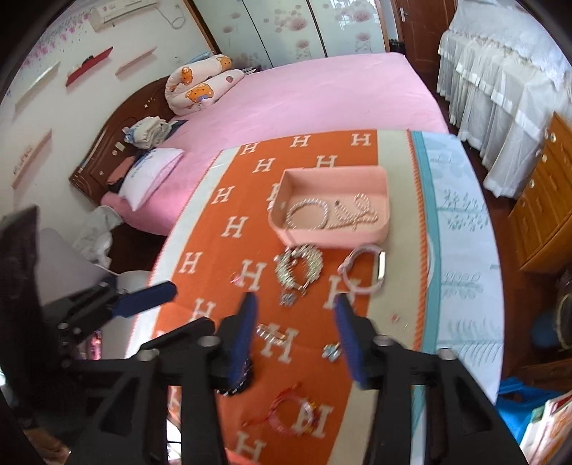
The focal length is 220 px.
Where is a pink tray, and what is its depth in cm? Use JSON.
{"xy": [330, 184], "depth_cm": 38.1}
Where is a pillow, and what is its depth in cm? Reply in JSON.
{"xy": [149, 171], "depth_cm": 87.6}
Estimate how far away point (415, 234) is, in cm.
29.6
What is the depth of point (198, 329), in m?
0.12
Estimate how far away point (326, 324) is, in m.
0.27
